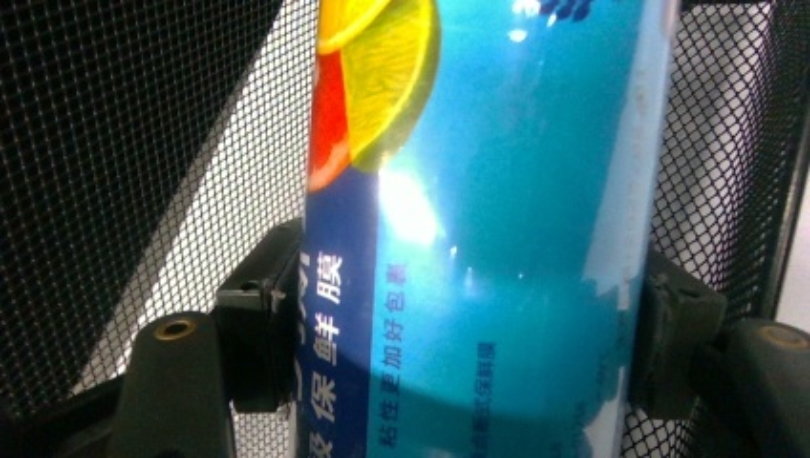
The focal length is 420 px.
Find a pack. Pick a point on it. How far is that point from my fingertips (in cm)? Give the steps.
Where the fingertips would meet: at (437, 252), depth ≈ 11.2 cm
Pack: at (516, 239), depth ≈ 5.5 cm
Forward = object depth - fingertip depth = 5.5 - 11.2 = -5.7 cm
Right of the fingertips ≈ 0.6 cm
Down from the fingertips ≈ -0.5 cm
Straight-line distance = √(forward² + right² + down²) = √((-5.7)² + 0.6² + (-0.5)²) = 5.8 cm
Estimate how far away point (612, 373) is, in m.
0.064
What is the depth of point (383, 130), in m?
0.056
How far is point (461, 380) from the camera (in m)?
0.058
